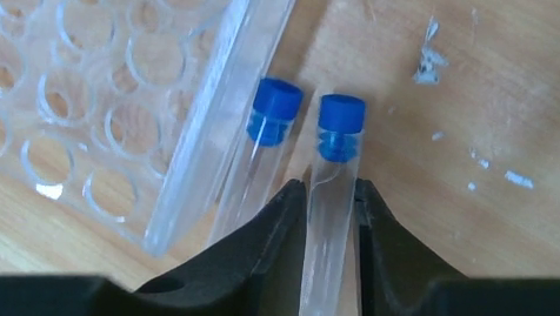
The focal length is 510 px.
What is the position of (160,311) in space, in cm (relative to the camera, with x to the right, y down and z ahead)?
(-1.0, 1.3, 4.5)

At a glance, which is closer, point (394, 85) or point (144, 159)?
point (394, 85)

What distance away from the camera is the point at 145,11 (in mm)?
151

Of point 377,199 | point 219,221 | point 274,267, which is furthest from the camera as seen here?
point 219,221

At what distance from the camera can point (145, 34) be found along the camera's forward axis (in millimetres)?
154

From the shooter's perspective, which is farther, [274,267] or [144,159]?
[144,159]

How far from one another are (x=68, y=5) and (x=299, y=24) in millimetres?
70

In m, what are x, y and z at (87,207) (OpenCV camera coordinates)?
(-0.063, 0.016, 0.180)

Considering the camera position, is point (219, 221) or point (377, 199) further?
point (219, 221)

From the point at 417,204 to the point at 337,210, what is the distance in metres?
0.024

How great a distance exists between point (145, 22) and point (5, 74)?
5.2 cm

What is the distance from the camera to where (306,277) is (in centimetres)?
16.3

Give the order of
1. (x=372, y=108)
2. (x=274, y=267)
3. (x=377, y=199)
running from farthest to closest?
(x=372, y=108) → (x=377, y=199) → (x=274, y=267)

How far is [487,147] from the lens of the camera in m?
0.136

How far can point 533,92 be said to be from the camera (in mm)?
128

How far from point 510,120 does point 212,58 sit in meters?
0.087

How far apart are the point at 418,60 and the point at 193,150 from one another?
72mm

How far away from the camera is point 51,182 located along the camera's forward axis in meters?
0.181

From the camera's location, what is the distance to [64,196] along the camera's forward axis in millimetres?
181

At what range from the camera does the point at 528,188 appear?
13.6 centimetres

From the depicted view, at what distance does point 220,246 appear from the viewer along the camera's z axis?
0.319 feet

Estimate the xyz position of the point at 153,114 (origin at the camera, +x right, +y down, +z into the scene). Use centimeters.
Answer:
(-3.8, -1.4, 16.2)

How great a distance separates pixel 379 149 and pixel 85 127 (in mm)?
93
